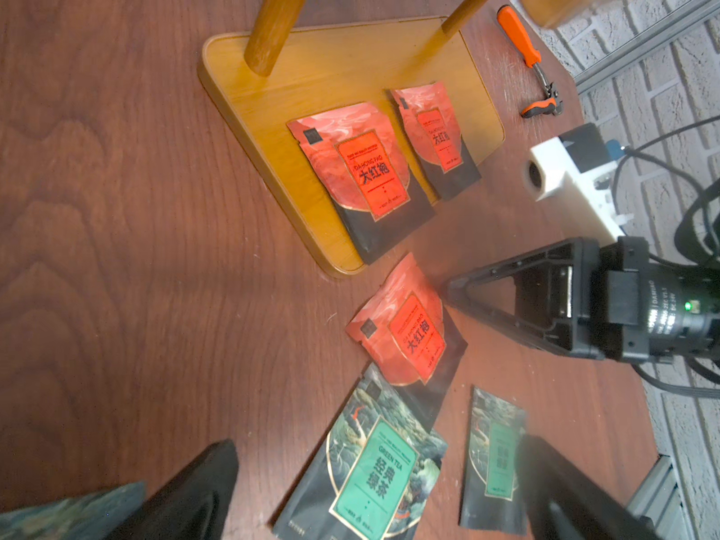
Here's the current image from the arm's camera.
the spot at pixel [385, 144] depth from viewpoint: 213mm
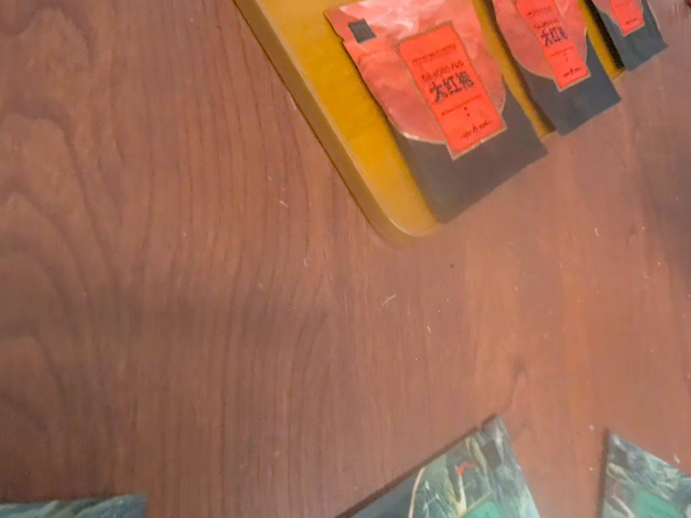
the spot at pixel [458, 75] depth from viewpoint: 227mm
